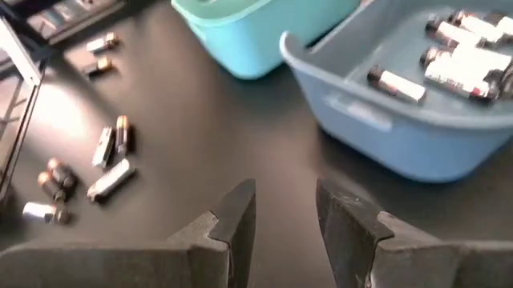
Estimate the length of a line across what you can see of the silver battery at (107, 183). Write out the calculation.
Actual size ≈ 4.8 cm
Endpoints: (90, 198), (130, 164)
Size in the image = √((130 − 90)² + (198 − 164)²) = 52 px
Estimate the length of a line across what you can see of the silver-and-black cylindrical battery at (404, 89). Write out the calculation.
Actual size ≈ 5.2 cm
Endpoints: (368, 73), (424, 98)
Size in the image = √((424 − 368)² + (98 − 73)²) = 61 px
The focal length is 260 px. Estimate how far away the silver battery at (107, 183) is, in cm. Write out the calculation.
Distance = focal length × actual size ÷ size in the image = 260 × 4.8 ÷ 52 = 24.0 cm
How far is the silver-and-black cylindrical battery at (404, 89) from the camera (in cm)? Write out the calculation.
Distance = focal length × actual size ÷ size in the image = 260 × 5.2 ÷ 61 = 22.2 cm
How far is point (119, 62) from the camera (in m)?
0.422
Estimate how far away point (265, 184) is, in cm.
21.1
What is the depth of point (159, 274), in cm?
3.5
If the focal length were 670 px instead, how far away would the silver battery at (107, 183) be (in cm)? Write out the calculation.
Distance = focal length × actual size ÷ size in the image = 670 × 4.8 ÷ 52 = 61.8 cm
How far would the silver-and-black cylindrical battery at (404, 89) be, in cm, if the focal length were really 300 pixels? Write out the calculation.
Distance = focal length × actual size ÷ size in the image = 300 × 5.2 ÷ 61 = 25.6 cm
